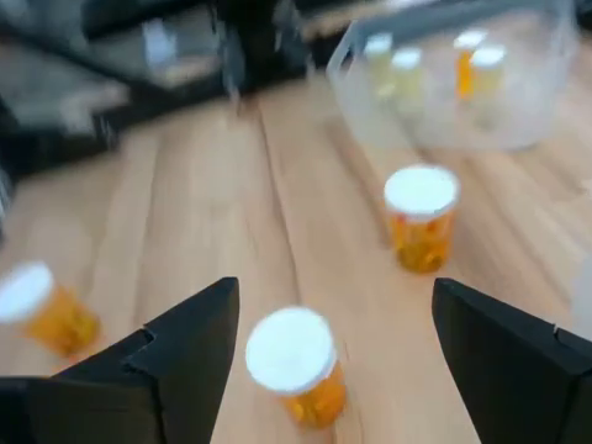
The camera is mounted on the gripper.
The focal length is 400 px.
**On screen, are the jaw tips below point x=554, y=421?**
Nope.

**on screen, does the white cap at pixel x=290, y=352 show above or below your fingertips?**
Below.

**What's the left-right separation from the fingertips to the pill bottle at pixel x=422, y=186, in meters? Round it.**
right: 0.07

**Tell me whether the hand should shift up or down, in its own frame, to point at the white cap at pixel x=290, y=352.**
down

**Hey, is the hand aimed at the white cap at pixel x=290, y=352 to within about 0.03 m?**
Nope.

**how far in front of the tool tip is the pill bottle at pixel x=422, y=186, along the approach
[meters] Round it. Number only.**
0.15

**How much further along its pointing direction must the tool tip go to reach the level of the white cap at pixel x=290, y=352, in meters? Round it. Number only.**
0.07

